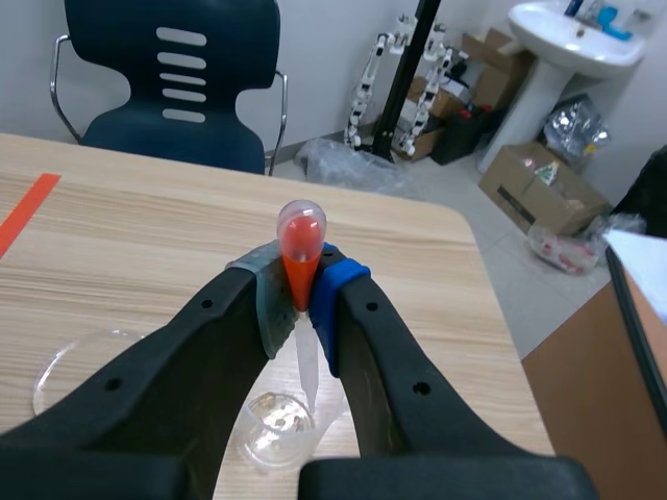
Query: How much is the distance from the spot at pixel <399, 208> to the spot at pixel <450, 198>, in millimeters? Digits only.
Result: 1498
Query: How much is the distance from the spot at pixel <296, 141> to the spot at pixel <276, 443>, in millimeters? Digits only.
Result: 1610
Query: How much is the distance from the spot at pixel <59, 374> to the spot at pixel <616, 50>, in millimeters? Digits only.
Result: 2258
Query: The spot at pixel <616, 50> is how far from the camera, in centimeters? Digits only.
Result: 176.7
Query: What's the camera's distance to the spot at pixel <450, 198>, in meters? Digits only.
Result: 1.998
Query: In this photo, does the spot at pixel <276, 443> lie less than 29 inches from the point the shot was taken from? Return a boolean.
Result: True
